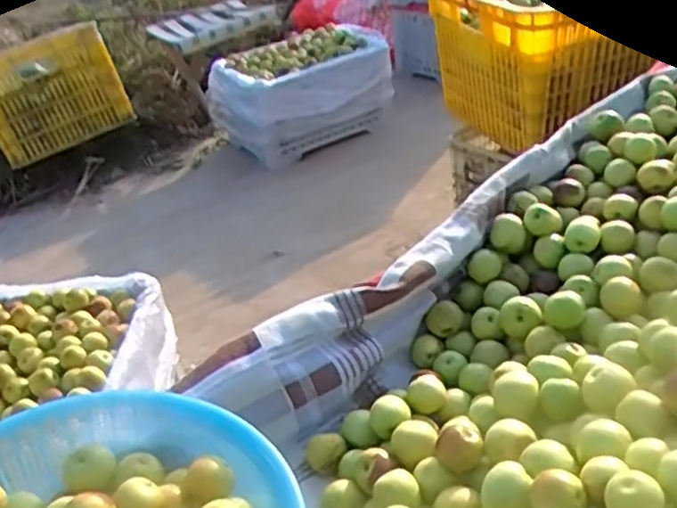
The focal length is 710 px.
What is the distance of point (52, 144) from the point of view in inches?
56.33

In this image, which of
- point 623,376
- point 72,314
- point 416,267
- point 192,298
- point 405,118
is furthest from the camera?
point 405,118

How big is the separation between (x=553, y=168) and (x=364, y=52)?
42.18 inches

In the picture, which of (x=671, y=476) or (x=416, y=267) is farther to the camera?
(x=416, y=267)

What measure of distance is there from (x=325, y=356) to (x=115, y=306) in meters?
0.48

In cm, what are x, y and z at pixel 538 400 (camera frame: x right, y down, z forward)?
(15.0, 11.0, 53.3)

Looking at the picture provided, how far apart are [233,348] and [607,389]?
29.0 cm

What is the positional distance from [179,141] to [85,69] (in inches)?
11.92

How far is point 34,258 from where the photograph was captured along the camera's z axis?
55.09 inches

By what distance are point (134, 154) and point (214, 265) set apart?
423 mm

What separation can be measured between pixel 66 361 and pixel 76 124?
0.73 metres

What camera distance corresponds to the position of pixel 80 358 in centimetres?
88.0

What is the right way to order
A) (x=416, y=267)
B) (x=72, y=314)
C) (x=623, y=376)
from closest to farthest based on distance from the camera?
1. (x=623, y=376)
2. (x=416, y=267)
3. (x=72, y=314)

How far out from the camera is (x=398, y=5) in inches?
82.86

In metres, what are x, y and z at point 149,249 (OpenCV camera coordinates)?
(-0.377, -0.010, 1.418)

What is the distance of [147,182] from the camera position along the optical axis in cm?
163.1

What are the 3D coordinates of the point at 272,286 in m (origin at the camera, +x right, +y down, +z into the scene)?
(-0.133, 0.065, 1.433)

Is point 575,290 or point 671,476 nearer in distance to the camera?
point 671,476

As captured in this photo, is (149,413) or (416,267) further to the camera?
(416,267)

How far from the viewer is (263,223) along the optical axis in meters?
1.49

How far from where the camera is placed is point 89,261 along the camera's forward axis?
1401 millimetres

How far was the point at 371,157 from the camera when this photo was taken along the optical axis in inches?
73.37

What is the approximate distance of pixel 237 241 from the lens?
1452 millimetres
